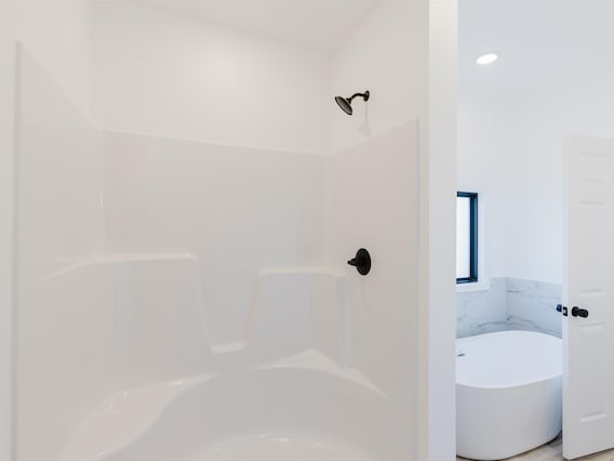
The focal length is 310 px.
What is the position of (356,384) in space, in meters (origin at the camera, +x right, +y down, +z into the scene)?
(0.25, 0.78, 1.57)

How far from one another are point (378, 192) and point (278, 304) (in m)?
0.89

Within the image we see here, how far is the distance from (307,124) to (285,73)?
34 cm

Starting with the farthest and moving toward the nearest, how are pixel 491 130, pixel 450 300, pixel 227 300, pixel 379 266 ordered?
1. pixel 491 130
2. pixel 227 300
3. pixel 379 266
4. pixel 450 300

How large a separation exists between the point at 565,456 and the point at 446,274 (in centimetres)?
174

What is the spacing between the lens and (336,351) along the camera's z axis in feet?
5.76

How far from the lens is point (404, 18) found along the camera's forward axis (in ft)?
4.49

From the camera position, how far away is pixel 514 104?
3.09m

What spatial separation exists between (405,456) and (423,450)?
11 cm

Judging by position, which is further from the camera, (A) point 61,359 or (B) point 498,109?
(B) point 498,109

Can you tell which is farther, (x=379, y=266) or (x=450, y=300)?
(x=379, y=266)

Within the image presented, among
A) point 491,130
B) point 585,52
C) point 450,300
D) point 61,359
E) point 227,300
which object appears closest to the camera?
point 61,359

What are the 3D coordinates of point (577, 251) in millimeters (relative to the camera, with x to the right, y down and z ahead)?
(1744, 136, 1966)

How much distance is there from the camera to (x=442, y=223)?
4.07 ft

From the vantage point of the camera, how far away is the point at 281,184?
1.92 metres

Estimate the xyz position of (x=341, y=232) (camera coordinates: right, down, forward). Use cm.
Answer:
(21, 1, 188)

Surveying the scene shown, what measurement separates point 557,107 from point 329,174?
236 cm

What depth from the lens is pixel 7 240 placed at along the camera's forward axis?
0.71 m

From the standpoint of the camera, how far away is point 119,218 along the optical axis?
1.57 meters

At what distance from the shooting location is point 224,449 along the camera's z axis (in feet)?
5.24

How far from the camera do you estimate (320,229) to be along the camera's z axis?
202 cm

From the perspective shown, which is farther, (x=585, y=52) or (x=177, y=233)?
(x=585, y=52)

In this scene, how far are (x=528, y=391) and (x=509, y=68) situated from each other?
2452mm
